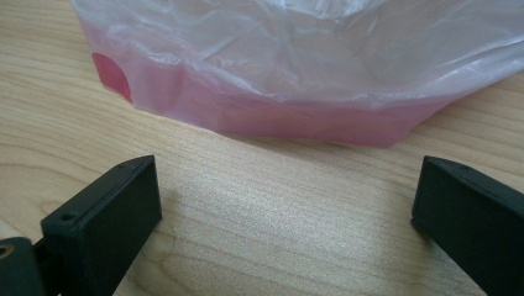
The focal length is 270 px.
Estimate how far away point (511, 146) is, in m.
0.11
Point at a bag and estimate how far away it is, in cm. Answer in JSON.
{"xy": [172, 47], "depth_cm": 9.9}
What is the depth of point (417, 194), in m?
0.08
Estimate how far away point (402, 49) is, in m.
0.09
